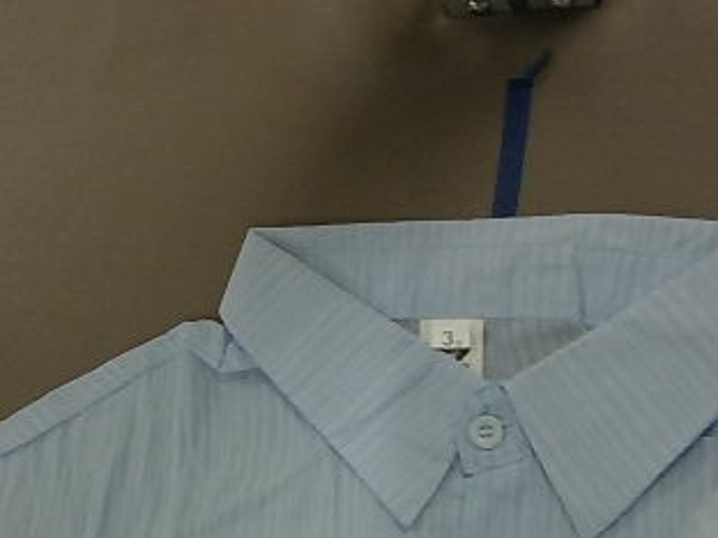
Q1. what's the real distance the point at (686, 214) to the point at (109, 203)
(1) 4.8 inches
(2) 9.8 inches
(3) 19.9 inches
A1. (2) 9.8 inches

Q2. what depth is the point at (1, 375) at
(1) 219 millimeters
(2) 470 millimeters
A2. (2) 470 millimeters

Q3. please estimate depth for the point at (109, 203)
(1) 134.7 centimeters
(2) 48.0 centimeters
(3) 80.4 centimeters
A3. (2) 48.0 centimeters

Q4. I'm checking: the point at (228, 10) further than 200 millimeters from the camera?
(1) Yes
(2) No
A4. (1) Yes

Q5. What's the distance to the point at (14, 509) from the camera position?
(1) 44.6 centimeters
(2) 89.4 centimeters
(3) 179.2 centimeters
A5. (1) 44.6 centimeters

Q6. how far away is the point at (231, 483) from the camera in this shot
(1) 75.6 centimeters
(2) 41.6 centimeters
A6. (2) 41.6 centimeters

